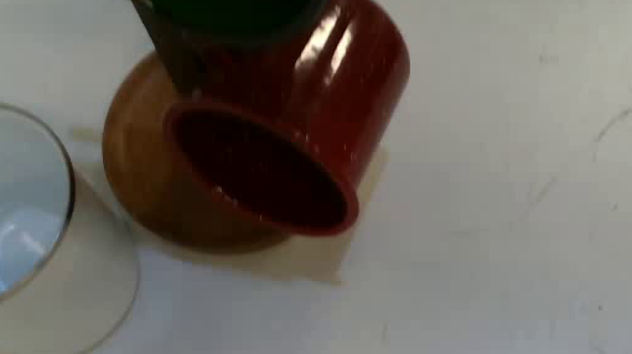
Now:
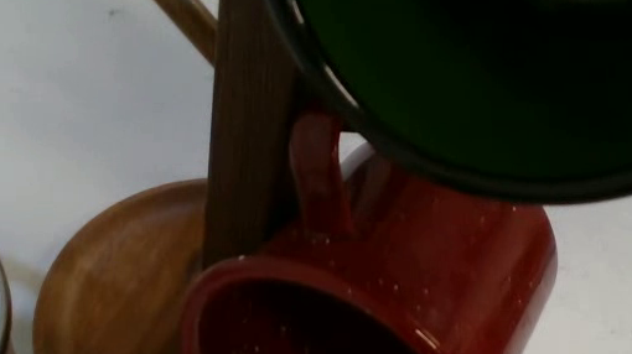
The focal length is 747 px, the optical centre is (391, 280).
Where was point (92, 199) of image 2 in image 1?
[118, 70]
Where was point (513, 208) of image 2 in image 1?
[351, 16]
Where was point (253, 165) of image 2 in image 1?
[172, 37]
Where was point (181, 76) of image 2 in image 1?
out of view
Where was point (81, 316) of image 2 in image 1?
[131, 155]
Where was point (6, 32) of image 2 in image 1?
out of view
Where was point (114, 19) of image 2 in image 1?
out of view
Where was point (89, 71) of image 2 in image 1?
out of view
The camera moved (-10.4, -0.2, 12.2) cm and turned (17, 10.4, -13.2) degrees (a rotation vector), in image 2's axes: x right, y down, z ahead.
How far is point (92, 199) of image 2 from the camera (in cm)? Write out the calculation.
Same point in image 1: (118, 70)
Lens distortion: small
With the camera's turn undone = (118, 70) rotated by (-17, -10.4, 13.2) degrees = (4, 215)
Disparity in x = 4 - 92 = -88 px
Pixels from centre = 4 - 391 = -387 px
Depth = (focal length × move right - pixels from centre × move ahead) / disparity = (747 × (-10.4) - (-387) × 12.2) / (-88) = (-7768.8 - (-4721.4)) / (-88) = -3047.4 / (-88) = 34.6 cm
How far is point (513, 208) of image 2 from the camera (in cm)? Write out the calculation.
Same point in image 1: (351, 16)
Lens distortion: small
With the camera's turn undone = (351, 16) rotated by (-17, -10.4, 13.2) degrees = (254, 226)
Disparity in x = 254 - 513 = -259 px
Pixels from centre = 254 - 391 = -137 px
Depth = (focal length × move right - pixels from centre × move ahead) / disparity = (747 × (-10.4) - (-137) × 12.2) / (-259) = (-7768.8 - (-1671.4)) / (-259) = -6097.4 / (-259) = 23.5 cm
